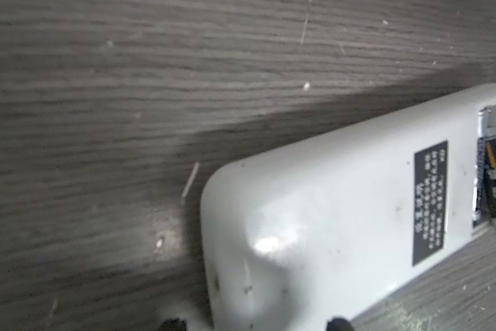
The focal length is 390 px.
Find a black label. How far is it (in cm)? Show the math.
Position in the image: (431, 158)
Opposite edges: (429, 256), (431, 146)
Span in pixels = √((431 − 429)² + (256 − 146)²) = 110 px
Actual span ≈ 3.4 cm
Depth = focal length × actual span / span in pixels = 390 × 3.4 / 110 = 12.1 cm
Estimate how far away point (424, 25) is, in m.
0.136
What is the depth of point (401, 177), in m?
0.112
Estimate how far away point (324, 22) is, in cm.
11.2
